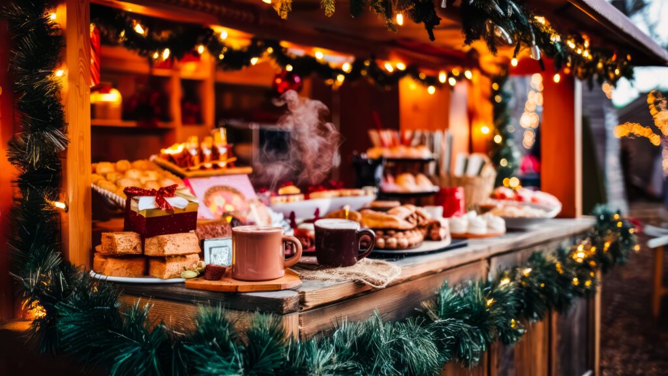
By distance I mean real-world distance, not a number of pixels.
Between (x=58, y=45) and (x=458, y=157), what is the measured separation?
2607 millimetres

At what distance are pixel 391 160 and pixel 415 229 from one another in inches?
43.0

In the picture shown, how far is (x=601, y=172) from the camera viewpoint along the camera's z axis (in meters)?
8.78

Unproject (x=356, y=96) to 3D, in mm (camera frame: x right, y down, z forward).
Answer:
(285, -1154, 7797)

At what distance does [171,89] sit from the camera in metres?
6.21

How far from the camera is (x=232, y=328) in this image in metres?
1.54

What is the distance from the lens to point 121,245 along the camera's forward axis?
5.94 feet

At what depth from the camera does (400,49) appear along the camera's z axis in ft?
13.4

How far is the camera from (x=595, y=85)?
11367mm

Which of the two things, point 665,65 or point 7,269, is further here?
point 665,65

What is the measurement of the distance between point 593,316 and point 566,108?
1.37 meters

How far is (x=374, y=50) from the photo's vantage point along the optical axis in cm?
400

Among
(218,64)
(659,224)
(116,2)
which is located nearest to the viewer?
(116,2)

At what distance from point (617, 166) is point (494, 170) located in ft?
29.8

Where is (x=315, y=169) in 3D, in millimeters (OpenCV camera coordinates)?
(-90, -90, 2967)

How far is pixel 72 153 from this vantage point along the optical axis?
188 centimetres

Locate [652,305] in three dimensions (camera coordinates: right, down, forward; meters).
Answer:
(3.33, 1.22, 6.42)

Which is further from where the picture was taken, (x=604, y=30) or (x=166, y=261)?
(x=604, y=30)

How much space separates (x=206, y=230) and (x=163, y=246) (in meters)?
0.29

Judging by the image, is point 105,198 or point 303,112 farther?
point 303,112

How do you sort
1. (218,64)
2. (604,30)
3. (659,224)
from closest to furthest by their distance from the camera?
(604,30) < (218,64) < (659,224)

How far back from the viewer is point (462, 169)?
3830mm

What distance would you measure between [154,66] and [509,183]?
138 inches
